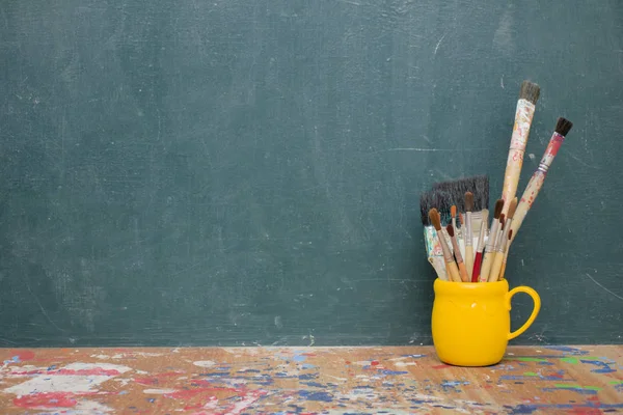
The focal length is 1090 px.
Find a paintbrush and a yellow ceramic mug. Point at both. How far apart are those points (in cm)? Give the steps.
Paintbrush: pixel (519, 140), depth ≈ 128.3 cm
Yellow ceramic mug: pixel (476, 321), depth ≈ 124.3 cm
Difference across the image ≈ 21.6 cm
Depth difference = 128.3 − 124.3 = 4.0 cm
Total distance = √(difference across the image² + depth difference²) = √(21.6² + 4.0²) = 22.0 cm
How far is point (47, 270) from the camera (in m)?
1.359
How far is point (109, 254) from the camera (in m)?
1.357
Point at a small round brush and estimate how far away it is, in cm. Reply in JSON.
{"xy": [444, 246], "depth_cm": 124.1}
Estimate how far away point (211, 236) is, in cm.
135.7
